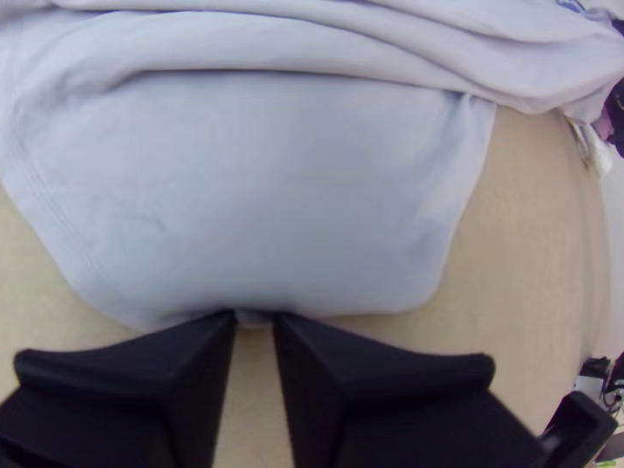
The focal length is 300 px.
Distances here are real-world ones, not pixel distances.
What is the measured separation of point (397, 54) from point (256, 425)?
0.209 m

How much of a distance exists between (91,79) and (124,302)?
0.103 m

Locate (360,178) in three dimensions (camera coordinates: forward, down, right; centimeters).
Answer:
(14.0, -2.6, 2.4)

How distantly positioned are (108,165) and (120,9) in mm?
94

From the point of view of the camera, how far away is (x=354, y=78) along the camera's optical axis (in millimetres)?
147

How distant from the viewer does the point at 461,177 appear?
160 mm

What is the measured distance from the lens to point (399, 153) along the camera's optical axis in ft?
0.487

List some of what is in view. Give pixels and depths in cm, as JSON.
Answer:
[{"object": "shirt", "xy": [249, 191], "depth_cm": 12.2}]

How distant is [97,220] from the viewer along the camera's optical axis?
0.098 metres

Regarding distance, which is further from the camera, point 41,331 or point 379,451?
point 41,331

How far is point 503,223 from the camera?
195mm

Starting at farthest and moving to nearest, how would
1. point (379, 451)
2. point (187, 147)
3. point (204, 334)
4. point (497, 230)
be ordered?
point (497, 230), point (187, 147), point (204, 334), point (379, 451)

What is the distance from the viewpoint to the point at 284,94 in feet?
0.433

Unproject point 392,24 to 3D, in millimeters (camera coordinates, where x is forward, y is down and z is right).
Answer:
(144, -124, 55)

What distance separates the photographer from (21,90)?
8.0cm

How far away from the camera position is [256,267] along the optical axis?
119mm

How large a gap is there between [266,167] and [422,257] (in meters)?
0.088

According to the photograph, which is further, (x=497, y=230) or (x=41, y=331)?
(x=497, y=230)
